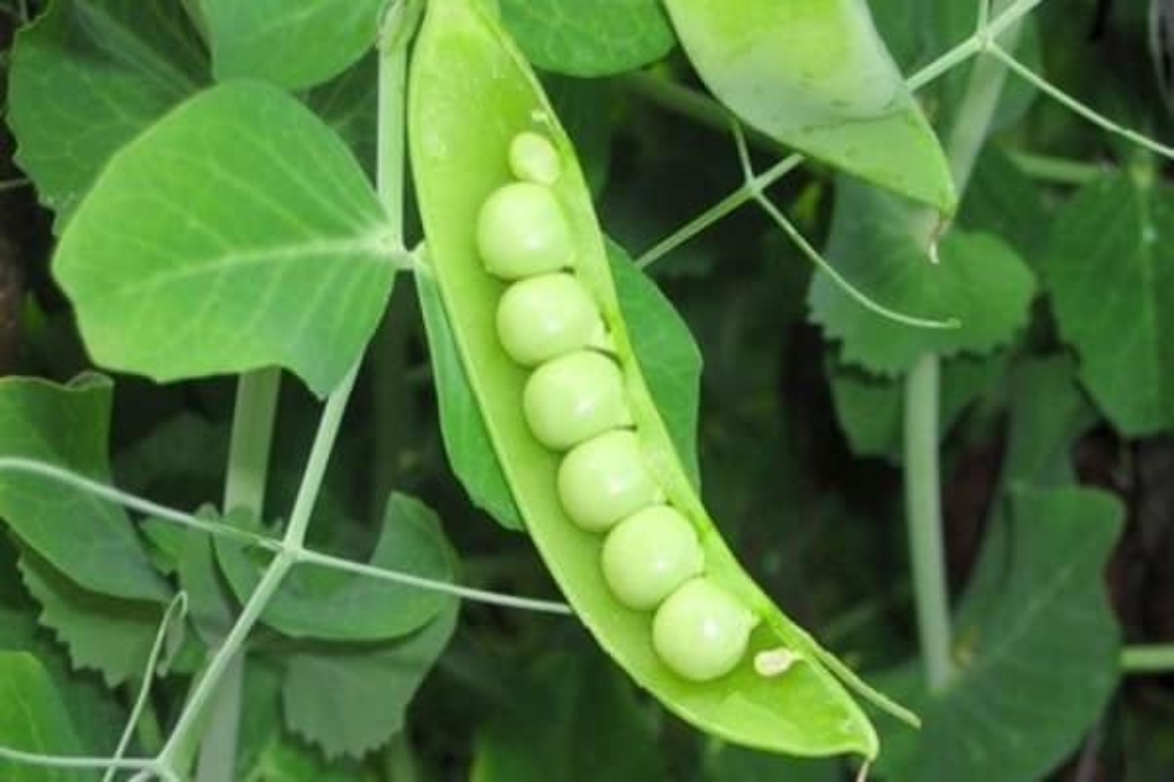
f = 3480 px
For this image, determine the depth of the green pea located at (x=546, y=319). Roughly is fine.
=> 34 cm
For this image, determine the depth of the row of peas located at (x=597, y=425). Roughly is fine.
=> 34 cm
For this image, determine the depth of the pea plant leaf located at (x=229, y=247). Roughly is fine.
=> 33 cm
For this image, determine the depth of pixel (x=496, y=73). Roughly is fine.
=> 34 cm
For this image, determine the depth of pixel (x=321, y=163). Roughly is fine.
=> 34 cm
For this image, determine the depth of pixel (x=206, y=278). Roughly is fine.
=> 32 cm
